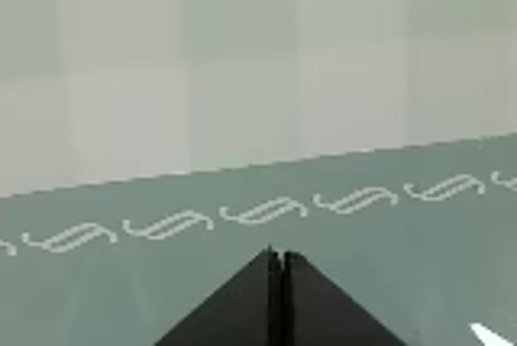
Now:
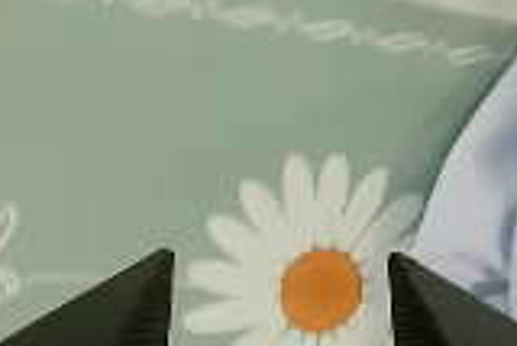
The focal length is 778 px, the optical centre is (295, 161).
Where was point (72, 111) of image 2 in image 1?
out of view
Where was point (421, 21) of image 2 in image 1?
[287, 185]
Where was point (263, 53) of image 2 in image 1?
[104, 273]
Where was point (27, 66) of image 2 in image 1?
out of view
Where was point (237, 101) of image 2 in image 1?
[89, 327]
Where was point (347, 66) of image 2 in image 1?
[206, 258]
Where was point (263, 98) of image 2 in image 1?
[117, 317]
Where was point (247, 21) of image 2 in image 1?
[76, 245]
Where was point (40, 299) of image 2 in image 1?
out of view
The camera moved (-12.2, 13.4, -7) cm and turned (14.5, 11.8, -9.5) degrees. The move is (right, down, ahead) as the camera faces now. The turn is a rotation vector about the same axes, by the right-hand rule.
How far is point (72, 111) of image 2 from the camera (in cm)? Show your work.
In image 1: out of view, so can't triangulate
Depth by eye ≈ 28.9 cm
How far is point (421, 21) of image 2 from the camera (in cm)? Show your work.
In image 1: (287, 185)
Lens distortion: small
Corrected for the turn = (287, 185) rotated by (-14.5, -11.8, 9.5) degrees = (99, 375)
Shift in y = 375 - 21 = 354 px
Pixels from centre = 375 - 161 = 214 px
Depth = (focal length × move down - pixels from centre × move ahead) / shift = (778 × 13.4 - 214 × (-7)) / 354 = (10425.2 - (-1498)) / 354 = 11923.2 / 354 = 33.7 cm
